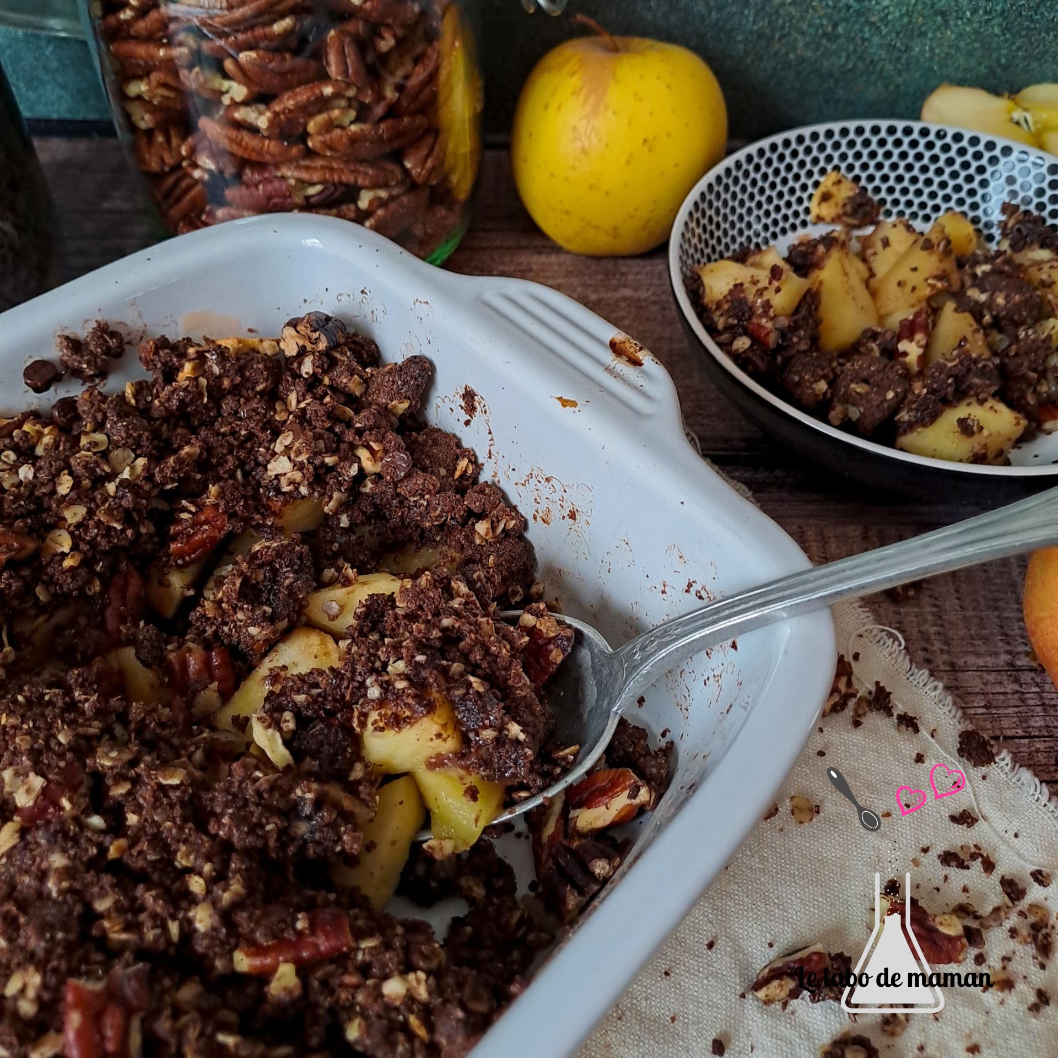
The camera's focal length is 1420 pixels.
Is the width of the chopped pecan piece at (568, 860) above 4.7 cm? No.
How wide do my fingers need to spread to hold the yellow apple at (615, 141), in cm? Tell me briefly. About 7.9 cm.
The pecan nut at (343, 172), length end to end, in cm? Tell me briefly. Roughly 3.9 cm at its longest.
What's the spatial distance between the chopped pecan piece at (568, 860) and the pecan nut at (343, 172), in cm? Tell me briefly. Straight line: 21.9 cm.
